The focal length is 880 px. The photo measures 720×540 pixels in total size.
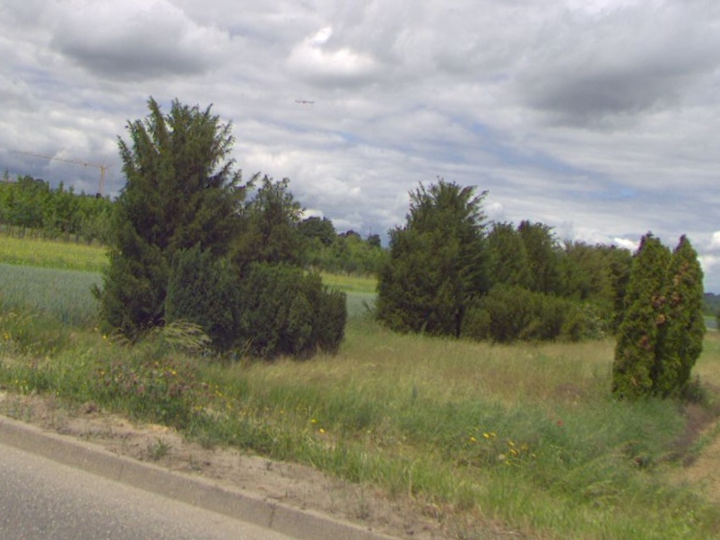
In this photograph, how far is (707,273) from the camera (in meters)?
26.3

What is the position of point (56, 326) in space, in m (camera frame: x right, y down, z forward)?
(-5.95, 1.08, 16.81)

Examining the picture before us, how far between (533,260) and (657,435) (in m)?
27.4

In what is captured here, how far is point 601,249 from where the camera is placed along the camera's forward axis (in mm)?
59254

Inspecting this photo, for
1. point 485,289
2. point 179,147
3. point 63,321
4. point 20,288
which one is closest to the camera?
point 63,321

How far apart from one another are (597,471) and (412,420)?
2559 mm

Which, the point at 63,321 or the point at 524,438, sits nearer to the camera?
the point at 524,438

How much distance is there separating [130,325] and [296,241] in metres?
5.76

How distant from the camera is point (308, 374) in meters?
16.8

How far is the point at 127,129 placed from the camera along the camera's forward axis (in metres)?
19.2

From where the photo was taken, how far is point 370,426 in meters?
13.0

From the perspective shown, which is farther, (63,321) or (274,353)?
(274,353)

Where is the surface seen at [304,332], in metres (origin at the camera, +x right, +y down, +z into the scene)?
(-1.20, 1.27, 18.93)

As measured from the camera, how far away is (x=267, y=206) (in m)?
22.4

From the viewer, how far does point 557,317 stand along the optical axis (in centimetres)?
4048

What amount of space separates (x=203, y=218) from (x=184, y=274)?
1.81 metres

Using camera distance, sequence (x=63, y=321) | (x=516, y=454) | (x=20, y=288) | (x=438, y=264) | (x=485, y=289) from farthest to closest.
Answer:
(x=485, y=289) > (x=438, y=264) > (x=20, y=288) > (x=63, y=321) > (x=516, y=454)

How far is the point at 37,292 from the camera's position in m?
21.2

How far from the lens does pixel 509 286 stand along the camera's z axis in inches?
1402

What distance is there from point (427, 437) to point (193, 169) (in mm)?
9004

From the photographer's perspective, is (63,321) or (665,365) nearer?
(63,321)

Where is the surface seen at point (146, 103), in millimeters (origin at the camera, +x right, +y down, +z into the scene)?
(-4509, -3408, 18269)

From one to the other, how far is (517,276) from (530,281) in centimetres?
209
